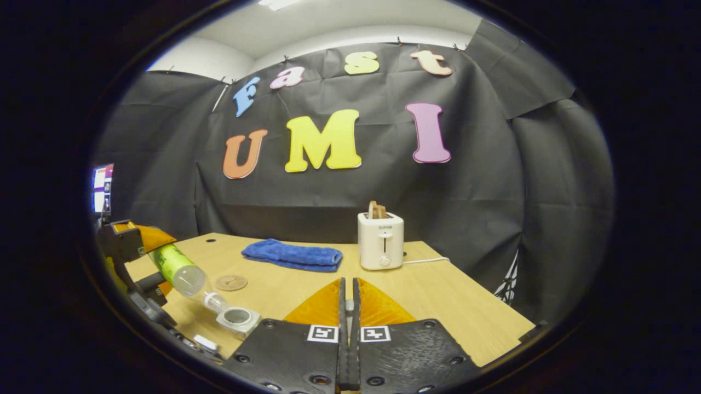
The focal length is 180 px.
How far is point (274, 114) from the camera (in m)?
0.817
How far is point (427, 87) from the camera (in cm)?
62.8
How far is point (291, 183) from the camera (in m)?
0.759
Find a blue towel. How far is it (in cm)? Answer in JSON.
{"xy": [303, 258], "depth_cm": 50.2}
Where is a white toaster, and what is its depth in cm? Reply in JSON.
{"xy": [380, 231], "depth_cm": 46.1}
